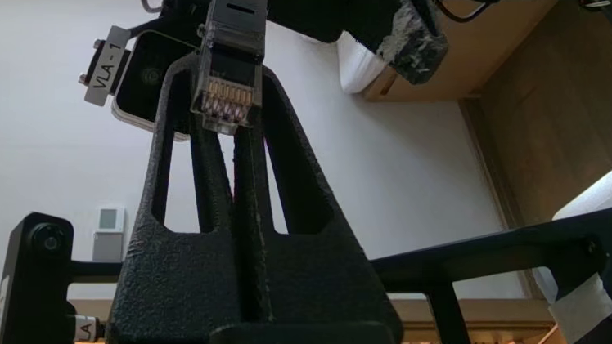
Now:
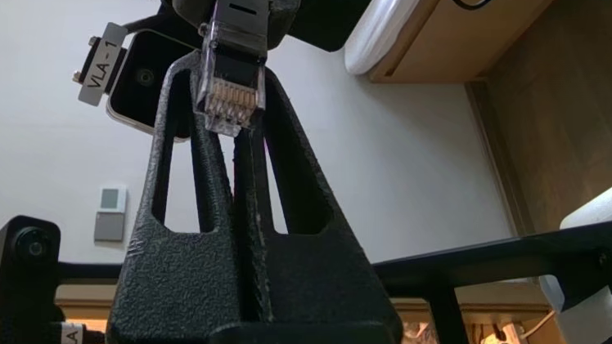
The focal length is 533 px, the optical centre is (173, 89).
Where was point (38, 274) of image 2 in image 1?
[52, 268]
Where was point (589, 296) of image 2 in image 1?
[580, 283]
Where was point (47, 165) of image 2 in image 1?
[45, 185]
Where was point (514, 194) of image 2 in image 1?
[511, 210]
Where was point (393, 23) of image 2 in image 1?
hidden
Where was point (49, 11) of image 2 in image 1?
[47, 32]
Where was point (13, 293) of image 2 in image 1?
[28, 288]
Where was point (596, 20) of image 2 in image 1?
[585, 36]
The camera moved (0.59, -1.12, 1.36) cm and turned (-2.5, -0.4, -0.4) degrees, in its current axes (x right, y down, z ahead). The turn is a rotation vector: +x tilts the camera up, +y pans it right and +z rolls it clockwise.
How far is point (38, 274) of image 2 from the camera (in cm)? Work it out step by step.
Same point in image 1: (52, 268)
Lens distortion: small
Without the rotation = (52, 268) rotated by (2.5, 0.4, 0.4) degrees = (56, 241)
Shift in y = 241 - 274 = -33 px
Pixels from centre = 241 - 89 = 152 px
Depth = (focal length * move down - pixels from centre * move ahead) / shift = (533 * (-1.12) - 152 * 1.36) / (-33) = (-596.96 - 206.72) / (-33) = -803.68 / (-33) = 24.4 cm
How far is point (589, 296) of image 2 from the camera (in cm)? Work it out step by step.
Same point in image 1: (580, 283)
Lens distortion: too large to triangulate
Depth ~ 24.5 cm
